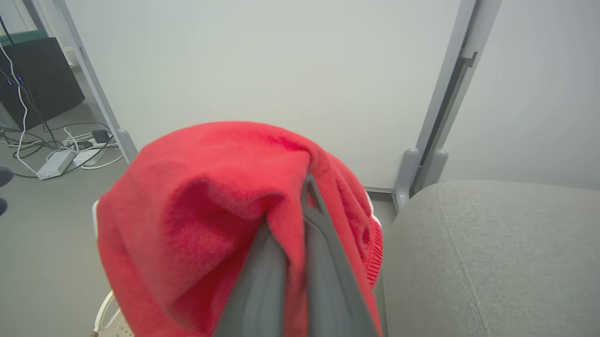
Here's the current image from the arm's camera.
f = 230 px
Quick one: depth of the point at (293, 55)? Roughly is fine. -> 55 cm.
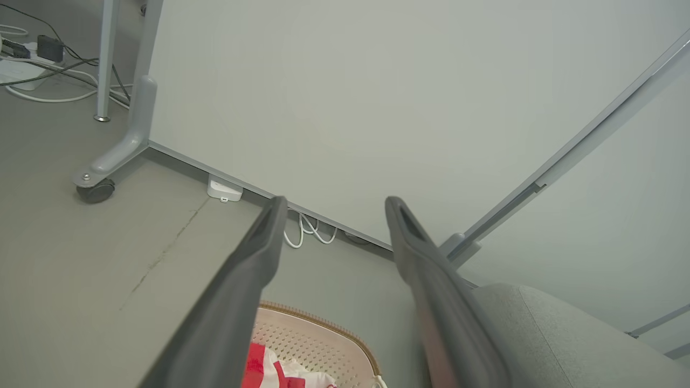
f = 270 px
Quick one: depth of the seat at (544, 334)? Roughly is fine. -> 47 cm.
